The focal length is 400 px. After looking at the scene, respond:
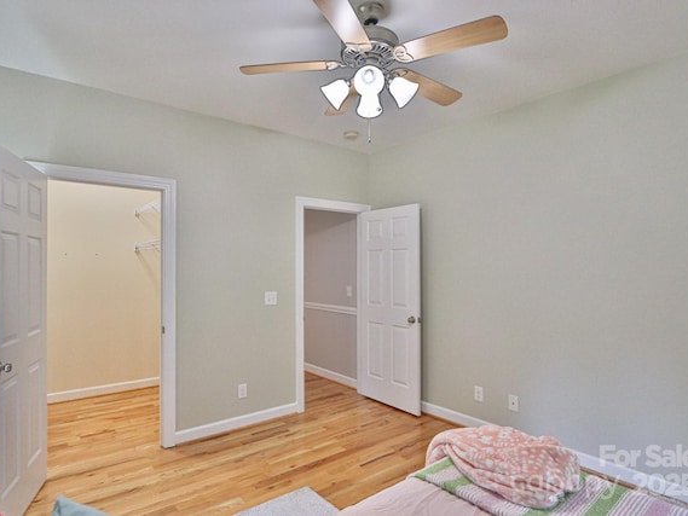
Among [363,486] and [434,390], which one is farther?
[434,390]

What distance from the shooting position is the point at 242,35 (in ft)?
6.96

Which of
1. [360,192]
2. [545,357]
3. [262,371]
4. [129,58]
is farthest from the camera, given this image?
[360,192]

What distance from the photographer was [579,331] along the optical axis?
2758mm

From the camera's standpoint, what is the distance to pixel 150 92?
2.80 metres

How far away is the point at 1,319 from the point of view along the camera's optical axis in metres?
1.97

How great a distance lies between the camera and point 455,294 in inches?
139

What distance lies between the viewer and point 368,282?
13.7 ft

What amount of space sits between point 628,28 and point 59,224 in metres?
4.81

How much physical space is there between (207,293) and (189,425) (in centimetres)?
104

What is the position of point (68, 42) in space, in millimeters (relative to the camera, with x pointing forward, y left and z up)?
(2178, 1513, 1180)

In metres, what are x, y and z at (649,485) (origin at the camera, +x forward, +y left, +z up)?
(2.45, -1.84, -1.37)

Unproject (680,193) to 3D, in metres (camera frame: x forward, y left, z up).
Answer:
(2.36, -1.94, 0.37)

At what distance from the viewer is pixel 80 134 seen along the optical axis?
2.70 metres

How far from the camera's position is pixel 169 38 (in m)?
2.13

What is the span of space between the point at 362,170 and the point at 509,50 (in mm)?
2134

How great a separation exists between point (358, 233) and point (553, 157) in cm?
199

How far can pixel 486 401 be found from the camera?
3.28 meters

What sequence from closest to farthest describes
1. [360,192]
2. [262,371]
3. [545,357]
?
1. [545,357]
2. [262,371]
3. [360,192]

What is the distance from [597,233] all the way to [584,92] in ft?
3.15

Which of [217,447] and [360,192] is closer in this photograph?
[217,447]

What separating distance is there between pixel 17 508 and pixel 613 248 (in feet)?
12.4
